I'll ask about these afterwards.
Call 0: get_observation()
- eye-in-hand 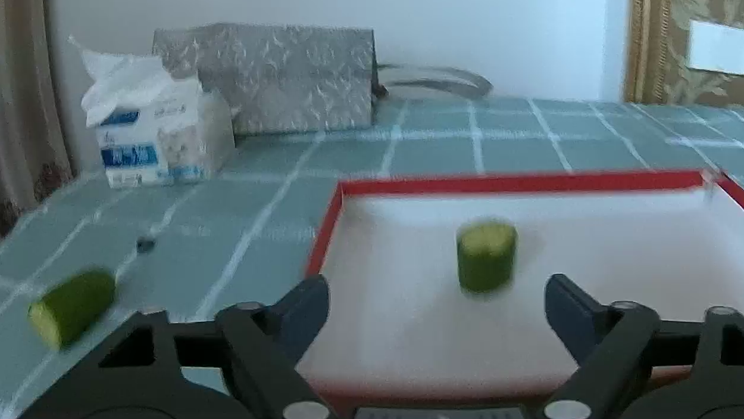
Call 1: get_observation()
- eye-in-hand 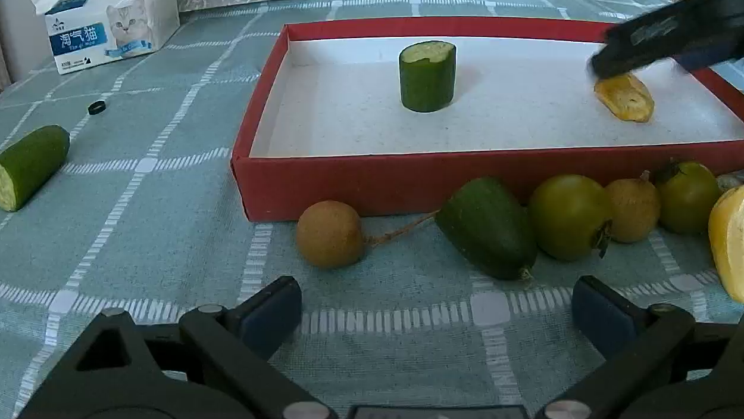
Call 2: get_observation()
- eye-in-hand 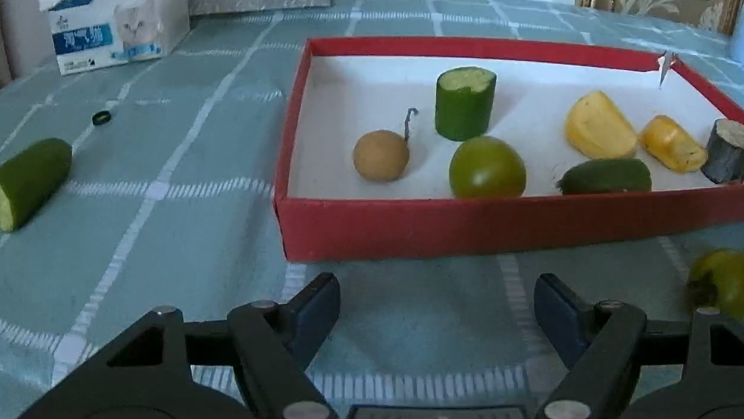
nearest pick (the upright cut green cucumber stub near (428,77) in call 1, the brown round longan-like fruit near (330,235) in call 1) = brown round longan-like fruit
